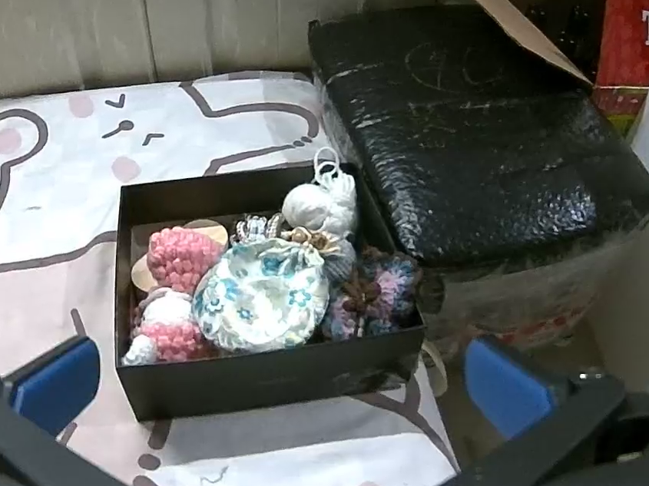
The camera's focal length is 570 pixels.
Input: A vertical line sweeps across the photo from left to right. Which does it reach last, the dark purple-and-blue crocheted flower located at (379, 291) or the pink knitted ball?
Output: The dark purple-and-blue crocheted flower.
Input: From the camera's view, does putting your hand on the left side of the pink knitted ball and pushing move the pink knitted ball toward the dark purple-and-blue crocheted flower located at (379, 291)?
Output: Yes.
